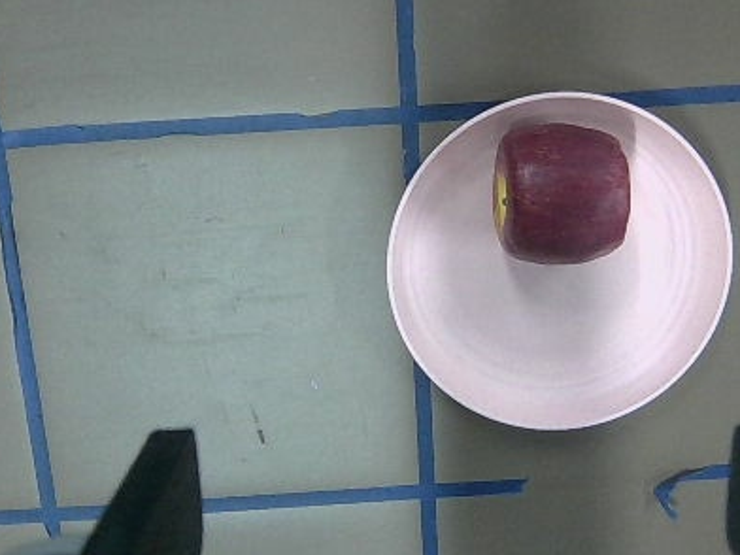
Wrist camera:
### Report the point-to-point distance between pixel column 535, row 497 and pixel column 219, row 93.
[A] 7 inches [B] 4 inches [C] 23 inches [D] 12 inches
D

### depth of pixel column 384, row 316
[A] 21 inches [B] 40 inches
A

### Can you tell how far pixel column 418, row 410 is from the camera?
[A] 22 inches [B] 59 inches [C] 36 inches
A

